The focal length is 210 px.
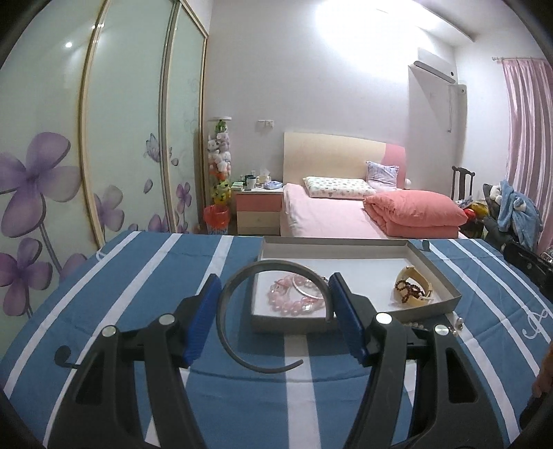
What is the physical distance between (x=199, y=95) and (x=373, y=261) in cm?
225.2

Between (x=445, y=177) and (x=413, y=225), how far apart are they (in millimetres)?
2046

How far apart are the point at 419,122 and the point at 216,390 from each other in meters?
3.02

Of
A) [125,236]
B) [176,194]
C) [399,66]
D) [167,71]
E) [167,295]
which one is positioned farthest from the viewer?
[399,66]

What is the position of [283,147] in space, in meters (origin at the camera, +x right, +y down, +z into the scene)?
(0.080, -0.820, 2.150)

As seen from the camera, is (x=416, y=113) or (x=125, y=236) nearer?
(x=125, y=236)

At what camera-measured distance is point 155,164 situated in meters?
1.23

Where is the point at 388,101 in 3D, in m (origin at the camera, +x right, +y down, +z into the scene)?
(1.320, -1.463, 1.929)

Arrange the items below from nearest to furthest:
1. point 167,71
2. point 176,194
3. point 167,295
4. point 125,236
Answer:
point 167,295 → point 125,236 → point 167,71 → point 176,194

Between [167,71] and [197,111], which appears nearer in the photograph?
[167,71]

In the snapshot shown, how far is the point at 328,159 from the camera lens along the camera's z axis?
2136 millimetres

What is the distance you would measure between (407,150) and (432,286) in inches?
98.55

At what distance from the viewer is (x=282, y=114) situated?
201.9 cm

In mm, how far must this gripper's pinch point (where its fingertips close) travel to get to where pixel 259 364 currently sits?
135

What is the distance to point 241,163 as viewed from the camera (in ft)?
7.20

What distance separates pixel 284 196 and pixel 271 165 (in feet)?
1.54

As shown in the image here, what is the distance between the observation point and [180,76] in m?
1.31

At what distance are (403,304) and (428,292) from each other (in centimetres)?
4.6

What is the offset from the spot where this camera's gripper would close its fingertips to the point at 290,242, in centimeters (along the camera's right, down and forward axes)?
(2.9, -0.1, 28.2)

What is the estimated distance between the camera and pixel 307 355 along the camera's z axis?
0.685ft

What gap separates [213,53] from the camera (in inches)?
66.74

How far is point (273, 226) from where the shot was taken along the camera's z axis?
2.11 metres

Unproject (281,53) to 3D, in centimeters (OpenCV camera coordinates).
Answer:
(5.5, -185.1, 173.8)

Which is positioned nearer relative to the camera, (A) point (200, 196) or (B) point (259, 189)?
(B) point (259, 189)

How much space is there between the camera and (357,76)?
1.83 metres

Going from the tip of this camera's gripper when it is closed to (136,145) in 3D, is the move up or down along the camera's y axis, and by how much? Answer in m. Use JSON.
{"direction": "up", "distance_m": 0.498}

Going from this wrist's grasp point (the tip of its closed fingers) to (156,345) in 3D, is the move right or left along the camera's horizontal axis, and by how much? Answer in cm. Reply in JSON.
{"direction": "left", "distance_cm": 4.2}
